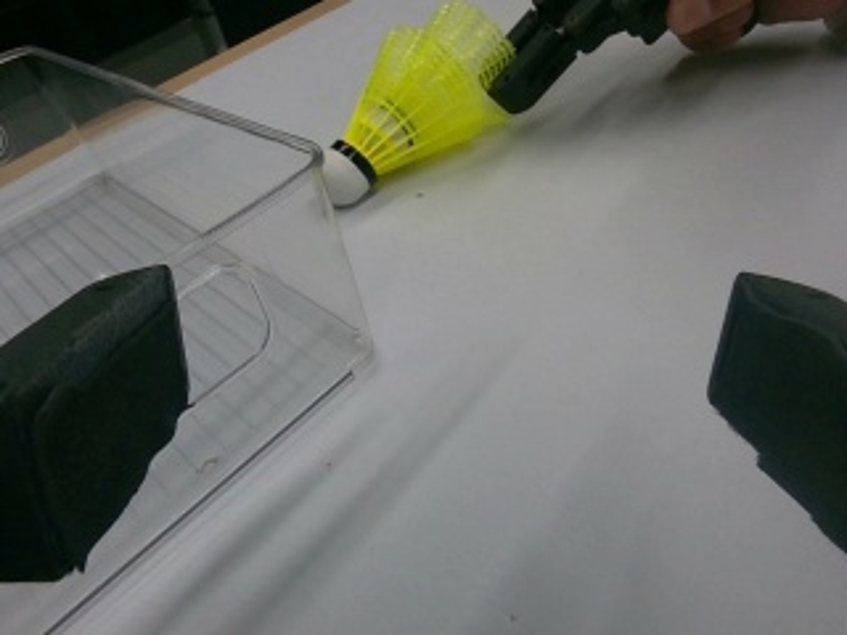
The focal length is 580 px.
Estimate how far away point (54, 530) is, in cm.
6.5
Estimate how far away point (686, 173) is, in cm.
25.4
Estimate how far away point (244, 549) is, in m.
0.161
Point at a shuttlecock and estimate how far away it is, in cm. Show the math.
Location: (424, 109)
Edges: (345, 132), (508, 42)
Apparent size = sqrt((508 - 345)**2 + (132 - 42)**2) = 186 px
Actual size ~ 8.9 cm
Depth = focal length * actual size / apparent size = 580 * 8.9 / 186 = 27.8 cm
